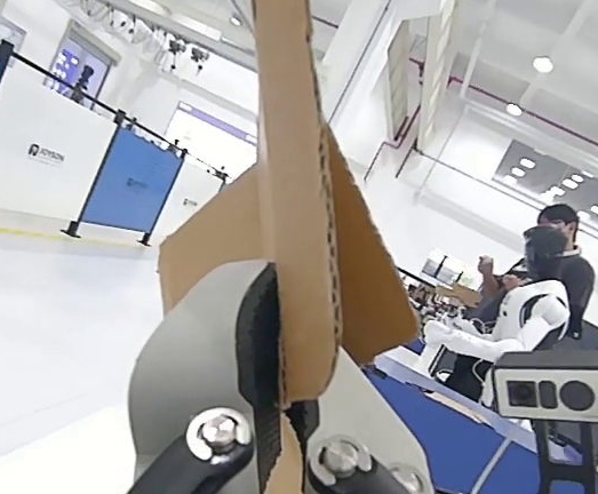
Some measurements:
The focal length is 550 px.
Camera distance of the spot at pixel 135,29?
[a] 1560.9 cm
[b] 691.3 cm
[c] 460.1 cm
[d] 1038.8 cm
[b] 691.3 cm
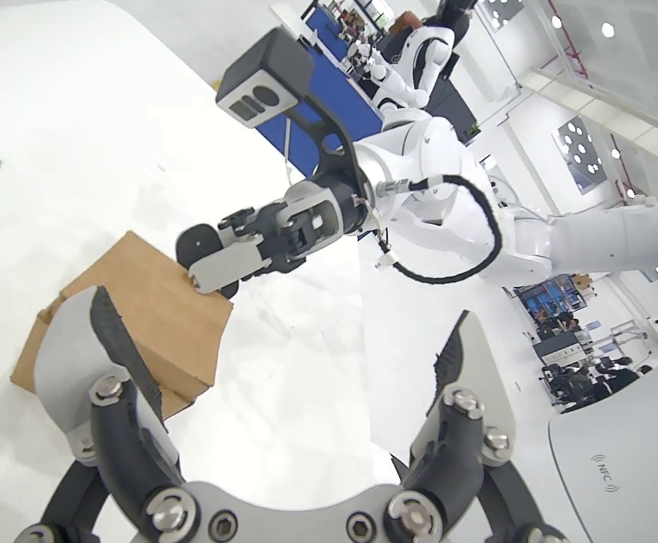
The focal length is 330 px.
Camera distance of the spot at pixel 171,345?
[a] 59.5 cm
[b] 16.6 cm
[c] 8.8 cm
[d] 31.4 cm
[b] 16.6 cm
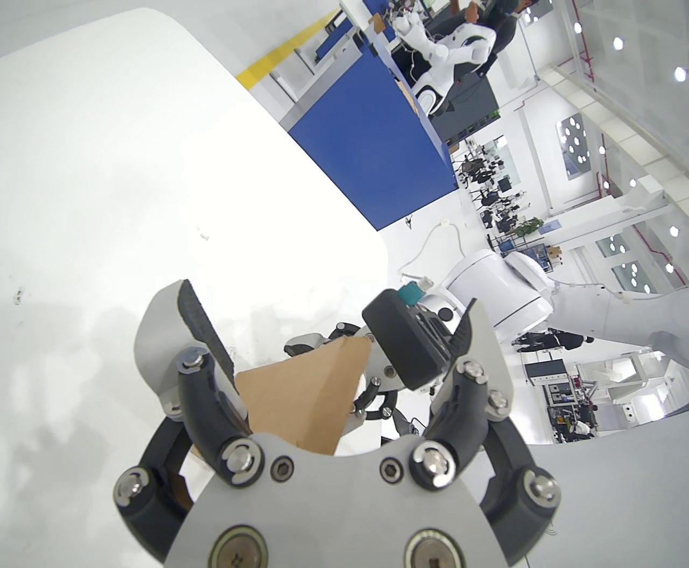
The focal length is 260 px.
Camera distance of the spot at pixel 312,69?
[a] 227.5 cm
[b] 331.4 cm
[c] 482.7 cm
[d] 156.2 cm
[a] 227.5 cm
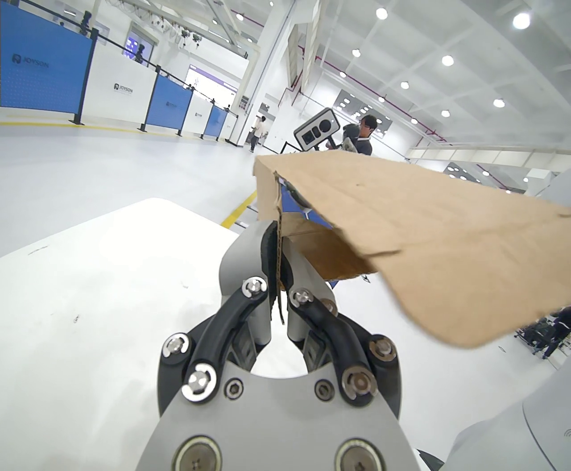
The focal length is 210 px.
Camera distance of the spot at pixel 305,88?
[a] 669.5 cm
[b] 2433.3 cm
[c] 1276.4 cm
[a] 669.5 cm
